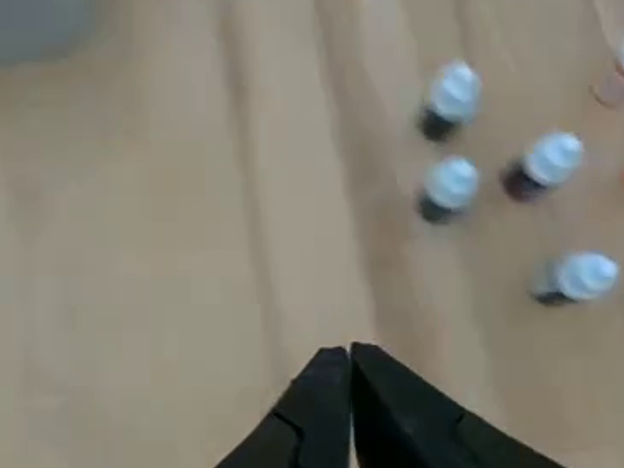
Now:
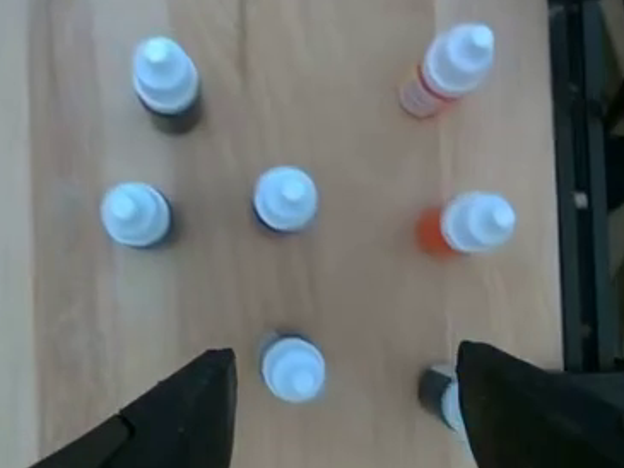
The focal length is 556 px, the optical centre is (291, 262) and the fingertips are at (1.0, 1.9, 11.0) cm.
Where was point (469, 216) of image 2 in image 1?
out of view
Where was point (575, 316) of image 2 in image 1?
out of view
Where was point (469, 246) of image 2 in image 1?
out of view
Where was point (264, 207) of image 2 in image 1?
[542, 165]
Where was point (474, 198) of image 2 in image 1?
out of view
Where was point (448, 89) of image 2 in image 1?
out of view
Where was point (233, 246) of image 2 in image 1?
[497, 214]
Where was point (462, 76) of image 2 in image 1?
out of view
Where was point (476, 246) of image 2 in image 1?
out of view
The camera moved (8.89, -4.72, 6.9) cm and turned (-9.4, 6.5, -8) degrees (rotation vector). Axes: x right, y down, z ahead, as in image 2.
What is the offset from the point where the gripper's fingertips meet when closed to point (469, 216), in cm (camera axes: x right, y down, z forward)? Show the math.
Same point in image 1: out of view, so can't triangulate
Estimated depth: about 15.6 cm
Right of the camera = (x - centre x) * depth / focal length = (469 - 291) * 15.6 / 556 = 5.0 cm
Down from the camera = (y - centre y) * depth / focal length = (216 - 262) * 15.6 / 556 = -1.3 cm
From the fingertips = (right, down, depth) - fingertips = (5.0, -1.3, 15.6) - (1.0, 1.9, 11.0) = (4.0, -3.2, 4.6) cm
Between the fingers? no
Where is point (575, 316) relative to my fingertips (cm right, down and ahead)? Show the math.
Same point in image 1: out of view, so can't triangulate
Estimated depth: about 20.0 cm
Right of the camera = (x - centre x) * depth / focal length = (575 - 291) * 20.0 / 556 = 10.2 cm
Down from the camera = (y - centre y) * depth / focal length = (316 - 262) * 20.0 / 556 = 1.9 cm
From the fingertips = (right, down, depth) - fingertips = (10.2, 1.9, 20.0) - (1.0, 1.9, 11.0) = (9.2, 0.0, 9.0) cm
Between the fingers? no
